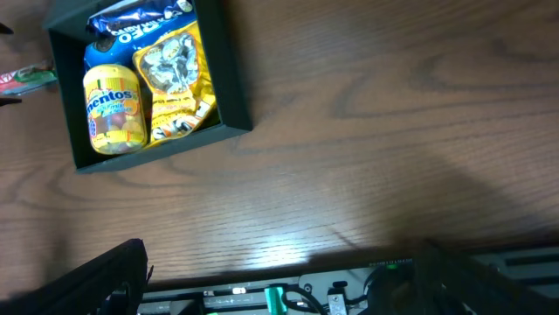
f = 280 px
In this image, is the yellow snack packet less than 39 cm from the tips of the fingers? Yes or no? yes
